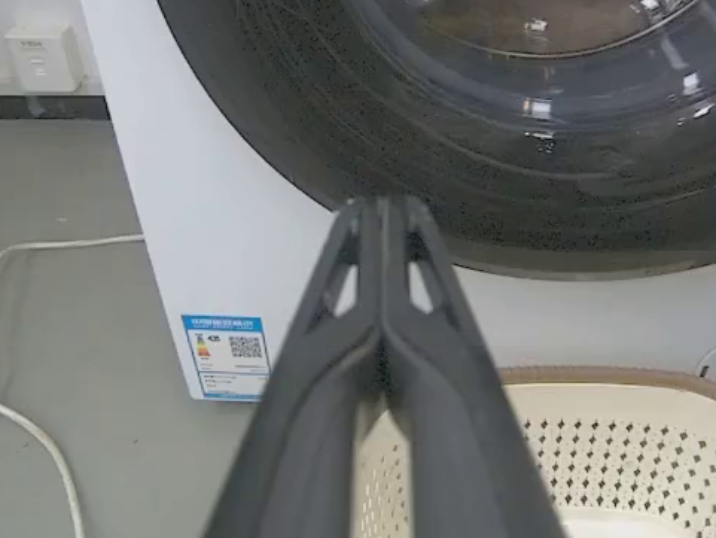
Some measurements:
Find the depth of the point at 636,243.
1) 0.463 m
2) 0.908 m
3) 0.236 m
4) 1.781 m
1
Determine the distance from the point at 240,49 to the point at 249,90.
1) 0.049 m
2) 0.026 m
2
Which is closer: the point at 338,187, the point at 140,409?
1) the point at 140,409
2) the point at 338,187
2
i need the depth for the point at 240,49
1) 0.812 m
2) 0.424 m
3) 2.971 m
4) 1.553 m
2
Depth-wise, the point at 107,291 or the point at 249,90: which comes first?
1) the point at 107,291
2) the point at 249,90
2
Give me the range from the camera to the point at 694,181.
1) 1.282 m
2) 2.212 m
3) 0.742 m
4) 0.430 m
4
What's the length of the vector from the point at 338,187 to the point at 694,181?
1) 0.222 m
2) 0.433 m
3) 1.655 m
4) 0.847 m
1
